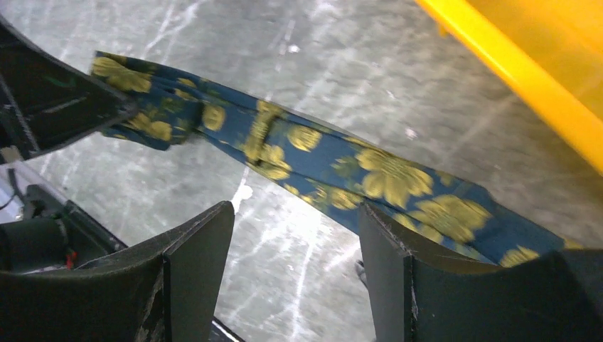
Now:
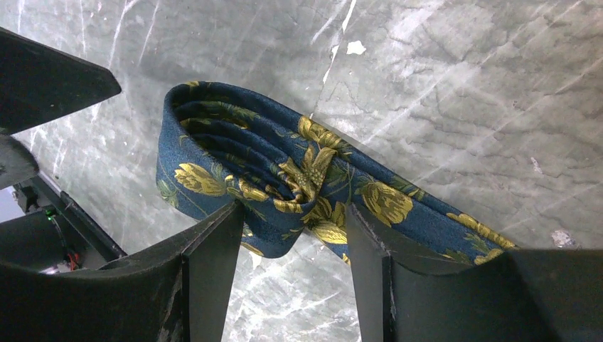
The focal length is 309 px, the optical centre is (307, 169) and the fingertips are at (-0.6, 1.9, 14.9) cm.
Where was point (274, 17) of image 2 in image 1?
[247, 39]
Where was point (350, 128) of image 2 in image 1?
[294, 95]
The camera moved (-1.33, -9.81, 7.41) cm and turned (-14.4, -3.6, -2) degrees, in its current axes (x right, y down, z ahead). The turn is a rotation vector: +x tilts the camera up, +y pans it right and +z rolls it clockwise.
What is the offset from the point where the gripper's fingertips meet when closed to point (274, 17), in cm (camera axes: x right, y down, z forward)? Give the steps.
In image 1: (247, 39)
Lens distortion: small
Without the rotation = (247, 39) rotated by (14.4, 3.6, 2) degrees = (266, -66)
Disparity in y = -66 − 17 = -83 px
Pixels from centre = -66 − 169 = -235 px
Depth = (focal length × move down − pixels from centre × move ahead) ÷ disparity = (309 × (-9.81) − (-235) × 7.41) ÷ (-83) = (-3031.29 − (-1741.35)) ÷ (-83) = -1289.94 ÷ (-83) = 15.5 cm
Right of the camera = (x − centre x) × depth ÷ focal length = (274 − 307) × 15.5 ÷ 309 = -1.7 cm
Down from the camera = (y − centre y) × depth ÷ focal length = (17 − 169) × 15.5 ÷ 309 = -7.6 cm
Offset = (right, down, depth) − fingertips = (-1.7, -7.6, 15.5) − (-0.6, 1.9, 14.9) = (-1.1, -9.5, 0.6) cm
Between the fingers? no
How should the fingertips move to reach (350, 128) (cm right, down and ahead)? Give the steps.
In image 1: (294, 95)
Lens distortion: small
Without the rotation = (294, 95) rotated by (14.4, 3.6, 2) degrees = (318, 6)
Disparity in y = 6 − 128 = -122 px
Pixels from centre = 6 − 169 = -163 px
Depth = (focal length × move down − pixels from centre × move ahead) ÷ disparity = (309 × (-9.81) − (-163) × 7.41) ÷ (-122) = (-3031.29 − (-1207.83)) ÷ (-122) = -1823.46 ÷ (-122) = 14.9 cm
Right of the camera = (x − centre x) × depth ÷ focal length = (350 − 307) × 14.9 ÷ 309 = 2.1 cm
Down from the camera = (y − centre y) × depth ÷ focal length = (128 − 169) × 14.9 ÷ 309 = -2.0 cm
Offset = (right, down, depth) − fingertips = (2.1, -2.0, 14.9) − (-0.6, 1.9, 14.9) = (2.7, -3.9, 0.0) cm
Between the fingers? no
